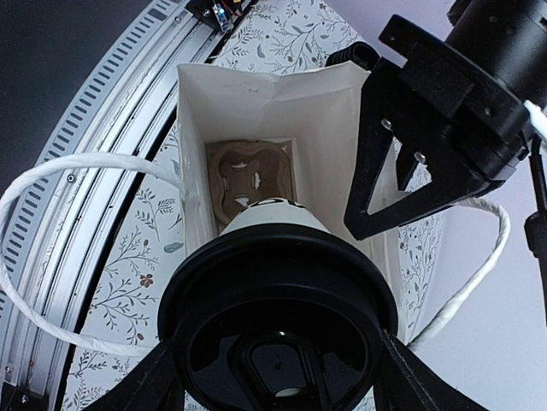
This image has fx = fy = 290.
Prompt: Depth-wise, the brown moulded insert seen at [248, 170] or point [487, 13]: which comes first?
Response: Point [487, 13], it seems.

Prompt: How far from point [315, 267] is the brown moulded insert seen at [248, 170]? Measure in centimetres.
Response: Somewhere around 31.9 cm.

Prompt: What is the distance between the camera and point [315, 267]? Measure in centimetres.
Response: About 8.3 cm from the camera.

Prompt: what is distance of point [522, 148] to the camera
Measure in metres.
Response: Estimated at 0.083 m.

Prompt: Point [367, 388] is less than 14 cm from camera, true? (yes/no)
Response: Yes

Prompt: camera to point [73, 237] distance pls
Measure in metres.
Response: About 0.297 m.

